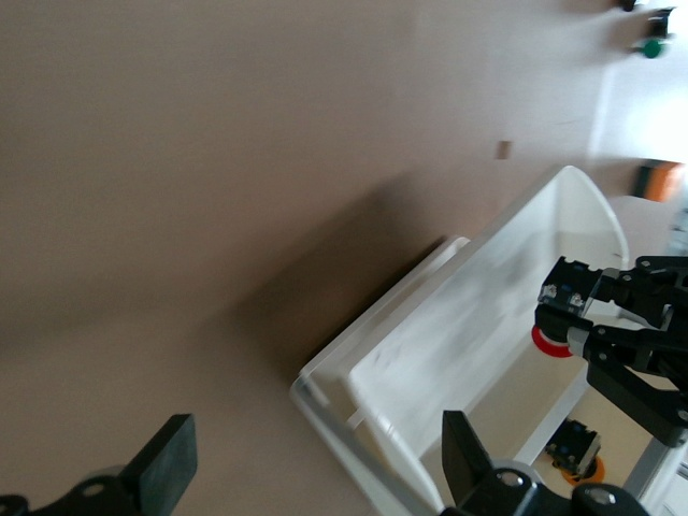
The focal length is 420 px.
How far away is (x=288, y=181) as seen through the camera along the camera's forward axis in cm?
35.2

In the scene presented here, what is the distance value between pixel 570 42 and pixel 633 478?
530 millimetres

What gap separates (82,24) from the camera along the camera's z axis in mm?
232

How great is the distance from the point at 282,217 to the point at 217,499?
30.1cm

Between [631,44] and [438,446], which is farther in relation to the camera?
[631,44]

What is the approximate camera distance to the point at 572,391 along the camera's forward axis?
350mm

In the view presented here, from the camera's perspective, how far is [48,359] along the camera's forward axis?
0.917 feet

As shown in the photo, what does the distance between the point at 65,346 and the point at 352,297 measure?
0.853 ft

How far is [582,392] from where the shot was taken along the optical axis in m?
0.35

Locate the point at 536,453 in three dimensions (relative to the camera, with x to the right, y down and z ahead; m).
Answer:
(0.148, 0.148, 0.322)

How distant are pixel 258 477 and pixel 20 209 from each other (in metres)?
0.35

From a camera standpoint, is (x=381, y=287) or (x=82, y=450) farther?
(x=381, y=287)

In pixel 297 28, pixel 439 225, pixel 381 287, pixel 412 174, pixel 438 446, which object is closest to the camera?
pixel 297 28

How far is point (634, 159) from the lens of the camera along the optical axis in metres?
0.87

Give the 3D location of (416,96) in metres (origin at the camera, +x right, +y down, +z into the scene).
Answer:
(0.068, -0.165, 0.410)

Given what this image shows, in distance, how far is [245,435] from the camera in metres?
0.42

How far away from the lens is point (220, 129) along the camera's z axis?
0.30m

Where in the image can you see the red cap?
(553, 349)
